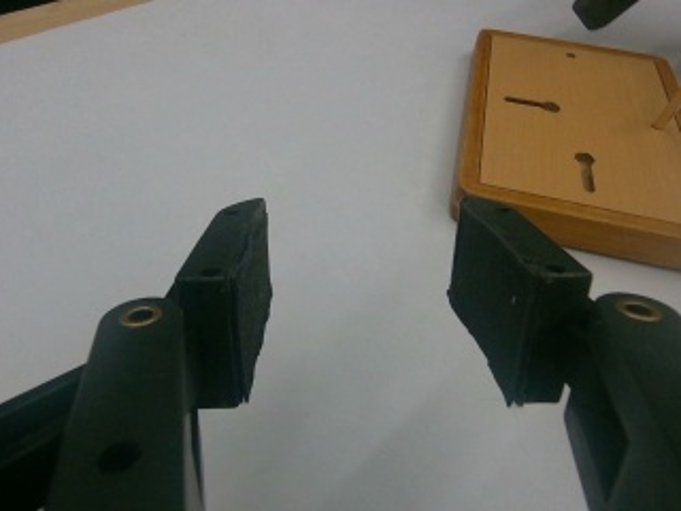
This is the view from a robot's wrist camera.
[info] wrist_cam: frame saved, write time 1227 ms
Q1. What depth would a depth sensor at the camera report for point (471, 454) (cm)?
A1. Estimated at 15.6 centimeters.

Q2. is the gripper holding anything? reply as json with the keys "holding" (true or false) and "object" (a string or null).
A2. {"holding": false, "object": null}

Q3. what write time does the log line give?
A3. 1227 ms

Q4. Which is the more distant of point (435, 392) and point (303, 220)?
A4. Point (303, 220), I'd say.

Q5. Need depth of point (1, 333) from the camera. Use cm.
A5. Its depth is about 17.3 centimeters.

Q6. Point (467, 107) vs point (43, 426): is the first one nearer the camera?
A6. No.

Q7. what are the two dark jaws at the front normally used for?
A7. gripping and picking things up

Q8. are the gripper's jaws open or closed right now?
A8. open

